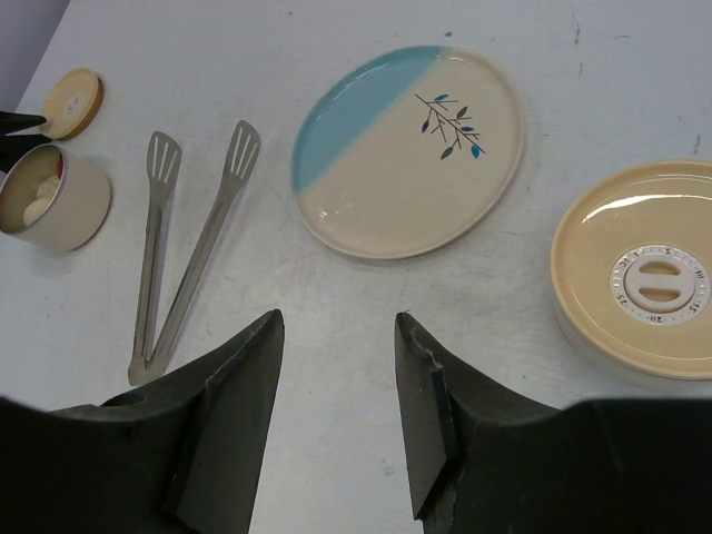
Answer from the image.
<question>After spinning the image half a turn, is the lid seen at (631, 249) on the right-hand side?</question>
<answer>No</answer>
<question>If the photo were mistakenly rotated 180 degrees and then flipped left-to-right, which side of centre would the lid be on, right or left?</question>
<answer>Right</answer>
